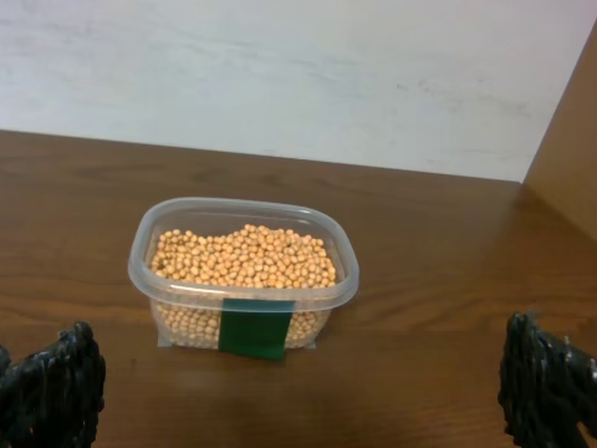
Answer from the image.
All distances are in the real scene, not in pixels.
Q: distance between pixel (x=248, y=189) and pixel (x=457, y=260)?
0.26 metres
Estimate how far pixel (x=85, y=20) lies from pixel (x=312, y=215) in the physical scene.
0.39 metres
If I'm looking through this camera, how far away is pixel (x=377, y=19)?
0.55 metres
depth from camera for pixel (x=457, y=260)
0.45 metres
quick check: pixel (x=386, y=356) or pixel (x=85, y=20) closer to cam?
pixel (x=386, y=356)
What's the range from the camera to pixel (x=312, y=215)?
0.35 metres
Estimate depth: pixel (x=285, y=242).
0.33 metres
